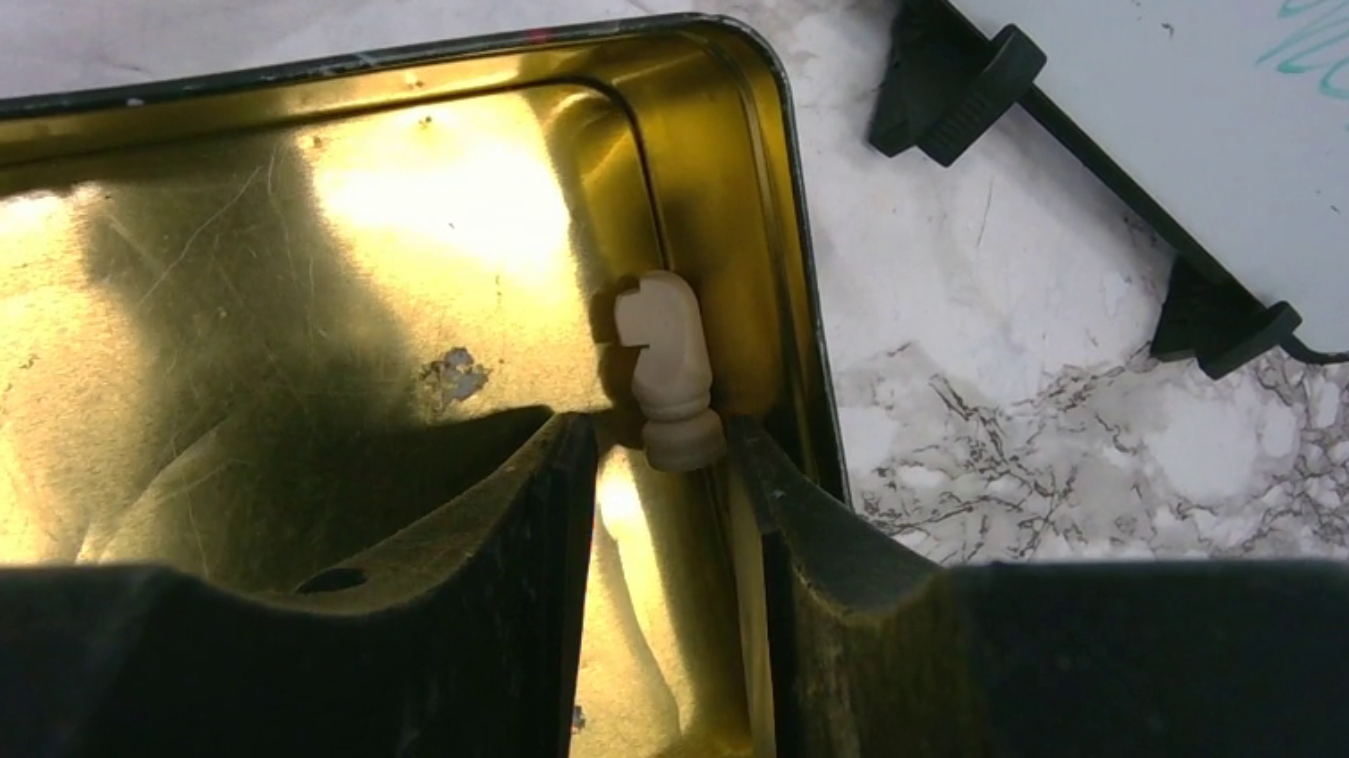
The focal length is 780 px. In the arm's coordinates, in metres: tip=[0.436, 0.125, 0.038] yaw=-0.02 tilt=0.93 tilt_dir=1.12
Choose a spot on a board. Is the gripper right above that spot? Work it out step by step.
Board: pixel (1231, 20)
Going straight down, the gripper lands at: (653, 430)
Error right in the picture ≈ 0.123 m
Error up in the picture ≈ 0.085 m
Picture right, in the arm's axes = (cos(yaw), sin(yaw)) = (cos(-0.02), sin(-0.02)) = (1.000, -0.020)
Picture up, in the arm's axes = (-sin(yaw), cos(yaw)) = (0.020, 1.000)
Move = error right · picture right + error up · picture up = 0.123 · (1.000, -0.020) + 0.085 · (0.020, 1.000) = (0.125, 0.083) m
New position = tip + move = (0.436, 0.125) + (0.125, 0.083) = (0.561, 0.208) m
Distance to move = √(0.125² + 0.083²) = 0.150 m
Lined up (within 0.02 m)? 0.150 ≥ 0.02, so no
